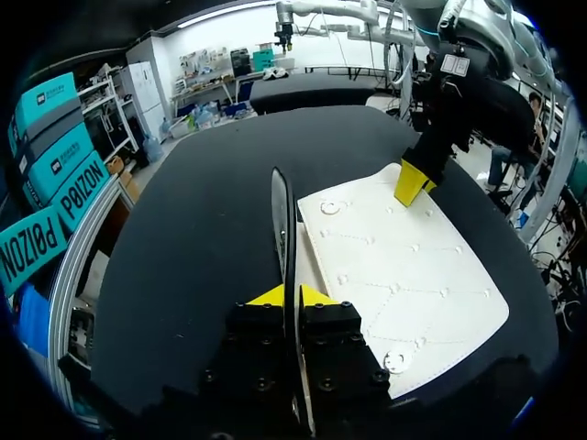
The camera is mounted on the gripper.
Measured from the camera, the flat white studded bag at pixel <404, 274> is 5 inches away.
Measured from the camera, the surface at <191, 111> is 129 inches away.
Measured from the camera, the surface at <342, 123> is 18 inches away.
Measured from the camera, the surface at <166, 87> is 111 inches away.
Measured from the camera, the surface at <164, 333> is 6 inches away.
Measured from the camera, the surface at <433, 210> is 6 inches away.
